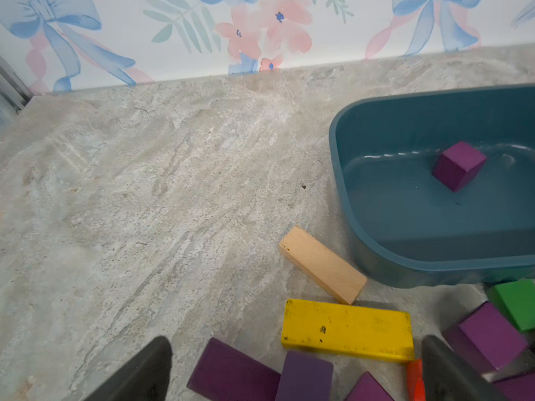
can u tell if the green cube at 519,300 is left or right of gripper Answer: Right
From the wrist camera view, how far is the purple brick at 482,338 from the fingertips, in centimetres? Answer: 13.8 cm
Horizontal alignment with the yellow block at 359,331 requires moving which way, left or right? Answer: Right
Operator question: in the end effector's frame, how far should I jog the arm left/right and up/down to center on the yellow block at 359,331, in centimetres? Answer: Right by 4.3 cm, down by 7.4 cm
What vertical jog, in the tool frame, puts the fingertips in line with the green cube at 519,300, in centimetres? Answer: Down by 5.9 cm
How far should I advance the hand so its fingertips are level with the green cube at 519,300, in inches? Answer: 2.9 in
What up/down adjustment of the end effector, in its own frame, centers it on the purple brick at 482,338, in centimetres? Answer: Down by 6.1 cm
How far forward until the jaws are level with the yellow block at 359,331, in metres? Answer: 0.061 m
